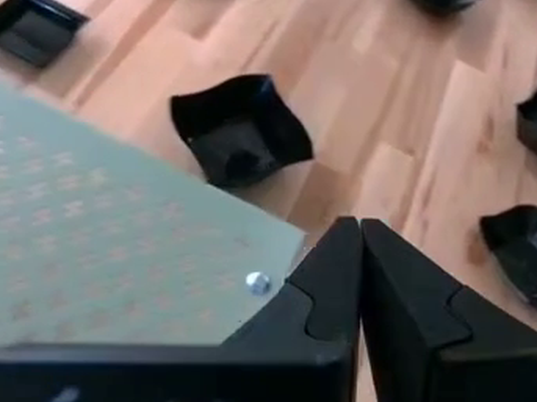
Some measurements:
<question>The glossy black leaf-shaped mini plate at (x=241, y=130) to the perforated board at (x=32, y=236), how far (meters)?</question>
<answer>0.233 m</answer>
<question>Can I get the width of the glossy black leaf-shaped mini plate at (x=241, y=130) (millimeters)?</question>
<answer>80 mm</answer>
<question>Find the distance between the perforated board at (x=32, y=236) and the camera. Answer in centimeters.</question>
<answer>18.4 cm</answer>
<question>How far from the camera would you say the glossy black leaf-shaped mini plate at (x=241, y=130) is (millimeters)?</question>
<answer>408 mm</answer>
